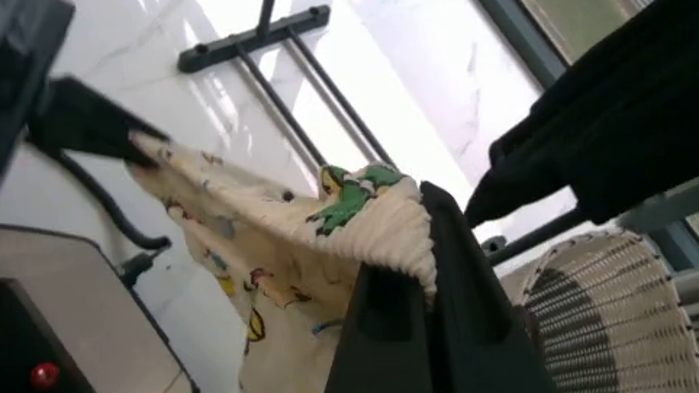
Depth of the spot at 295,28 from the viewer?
113.5 centimetres

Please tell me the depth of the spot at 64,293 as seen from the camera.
63.7 centimetres

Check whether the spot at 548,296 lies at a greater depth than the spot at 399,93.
no

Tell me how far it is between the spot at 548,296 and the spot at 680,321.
20.4 centimetres

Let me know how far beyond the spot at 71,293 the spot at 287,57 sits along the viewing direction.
47.0 centimetres

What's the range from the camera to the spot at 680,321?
63.6 centimetres

